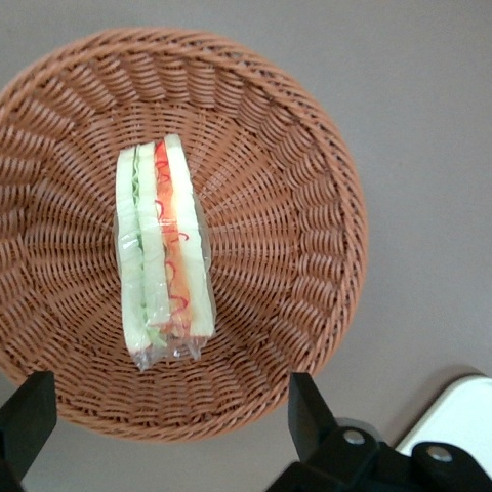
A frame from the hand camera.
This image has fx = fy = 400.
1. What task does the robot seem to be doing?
Picking or placing a wrapped sandwich
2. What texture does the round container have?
It has a woven wicker texture with strands running around it.
3. How deep is the round reddish-brown wicker basket near [8, 154] relative to the fingertips, in the gripper's pointing direction in cm? No need to be exact. Number only.
13
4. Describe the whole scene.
A wrapped sandwich on white bread, with red and green filling, lies in a round brown wicker basket on a plain grey surface. Black gripper parts show along the bottom edge of the view. Part of a white object with a rounded corner is visible at the lower right.
